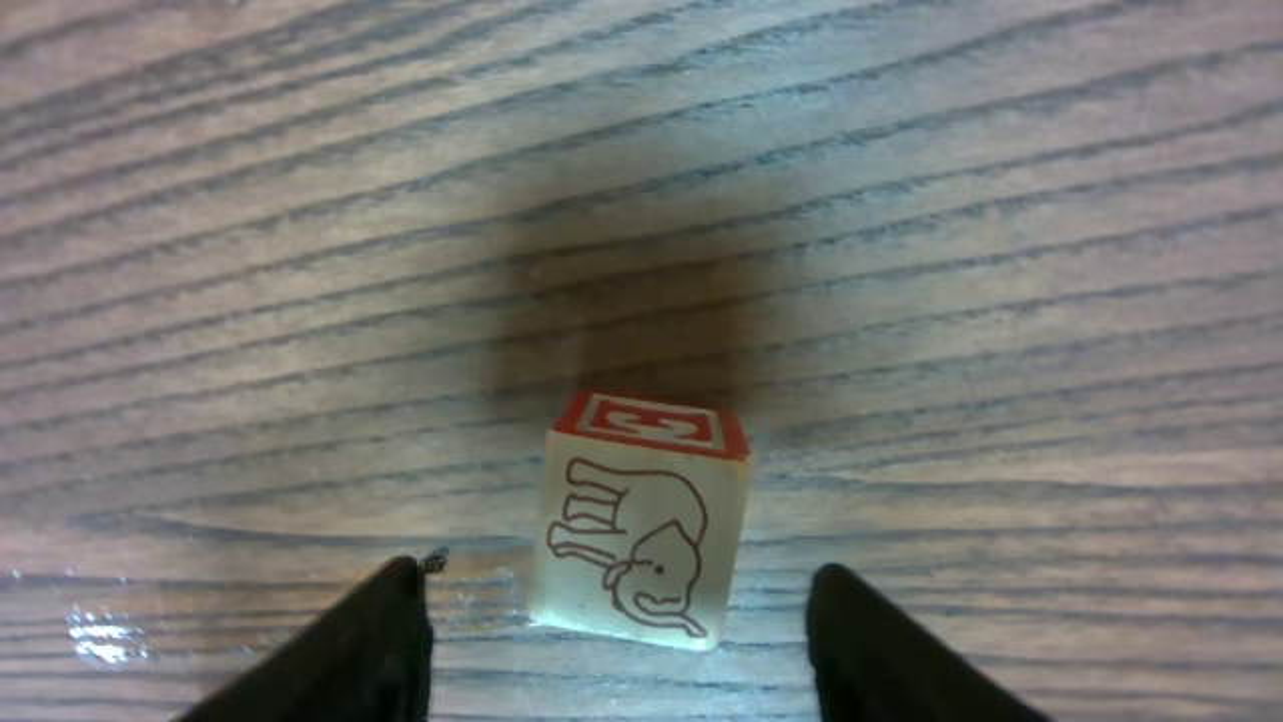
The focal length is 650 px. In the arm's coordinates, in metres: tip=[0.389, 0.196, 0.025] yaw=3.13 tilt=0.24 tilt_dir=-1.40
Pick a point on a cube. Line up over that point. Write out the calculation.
Cube: pixel (648, 464)
Going straight down, the gripper lands at: (634, 593)
Error right in the picture: about 0.002 m
Error up in the picture: about 0.020 m
Picture right, in the arm's axes = (cos(yaw), sin(yaw)) = (cos(3.13), sin(3.13)) = (-1.000, 0.012)
Picture up, in the arm's axes = (-sin(yaw), cos(yaw)) = (-0.012, -1.000)
Move = error right * picture right + error up * picture up = 0.002 * (-1.000, 0.012) + 0.020 * (-0.012, -1.000) = (-0.002, -0.020) m
New position = tip + move = (0.389, 0.196) + (-0.002, -0.020) = (0.387, 0.176) m
Distance to move = sqrt((-0.002)^2 + (-0.020)^2) = 0.02010 m
Already lined up (within 0.02 m)? 0.02010 >= 0.02, so no
